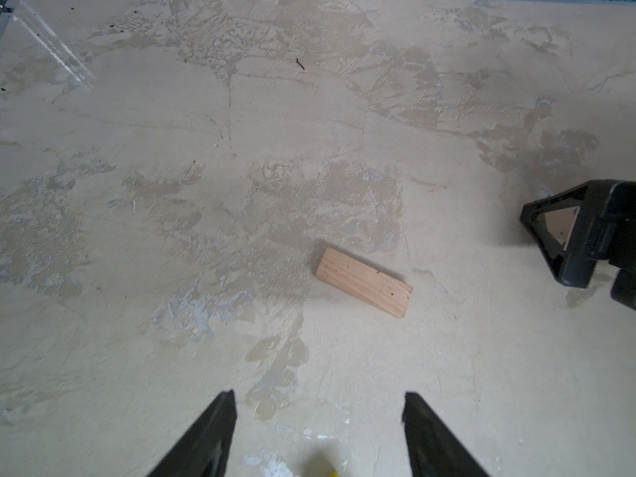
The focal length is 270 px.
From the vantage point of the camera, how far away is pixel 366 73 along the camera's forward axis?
0.932 ft

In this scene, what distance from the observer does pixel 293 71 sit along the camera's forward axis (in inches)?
11.13

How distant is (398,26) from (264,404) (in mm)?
384

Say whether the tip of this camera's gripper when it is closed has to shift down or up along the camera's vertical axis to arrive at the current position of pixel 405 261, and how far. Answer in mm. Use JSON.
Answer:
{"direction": "up", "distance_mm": 30}

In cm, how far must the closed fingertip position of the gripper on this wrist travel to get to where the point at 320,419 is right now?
13.1

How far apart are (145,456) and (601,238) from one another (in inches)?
13.01

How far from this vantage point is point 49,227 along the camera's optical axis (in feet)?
0.769

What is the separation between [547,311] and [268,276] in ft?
0.774

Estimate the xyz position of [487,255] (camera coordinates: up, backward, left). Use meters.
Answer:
(-0.014, -0.235, -0.150)

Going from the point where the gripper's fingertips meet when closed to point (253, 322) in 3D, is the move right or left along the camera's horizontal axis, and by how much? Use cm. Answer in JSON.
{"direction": "left", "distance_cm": 5.2}

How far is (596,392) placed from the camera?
210 millimetres

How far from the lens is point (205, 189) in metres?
0.246

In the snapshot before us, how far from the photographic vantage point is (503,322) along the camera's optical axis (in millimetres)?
221

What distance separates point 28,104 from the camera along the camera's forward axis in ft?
0.876

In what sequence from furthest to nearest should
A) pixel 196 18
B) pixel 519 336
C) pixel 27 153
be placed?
pixel 196 18
pixel 27 153
pixel 519 336

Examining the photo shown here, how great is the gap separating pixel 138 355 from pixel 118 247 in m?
0.086

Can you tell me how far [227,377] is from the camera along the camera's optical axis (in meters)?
0.207

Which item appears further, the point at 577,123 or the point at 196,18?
the point at 196,18

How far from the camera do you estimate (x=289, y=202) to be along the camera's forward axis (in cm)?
24.4

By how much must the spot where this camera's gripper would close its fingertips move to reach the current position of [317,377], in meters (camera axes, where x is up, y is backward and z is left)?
(-0.051, -0.113, 0.000)

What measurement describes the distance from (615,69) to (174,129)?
48.4cm

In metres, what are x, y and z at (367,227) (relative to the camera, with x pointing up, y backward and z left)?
(0.010, -0.240, -0.044)

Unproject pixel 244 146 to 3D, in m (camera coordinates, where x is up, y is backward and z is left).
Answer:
(0.084, -0.258, 0.071)

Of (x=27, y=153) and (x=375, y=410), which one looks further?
(x=27, y=153)

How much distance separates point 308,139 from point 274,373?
0.197 meters

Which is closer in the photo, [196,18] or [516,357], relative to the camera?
[516,357]

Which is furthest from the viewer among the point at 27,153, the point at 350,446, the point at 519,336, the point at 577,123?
the point at 577,123
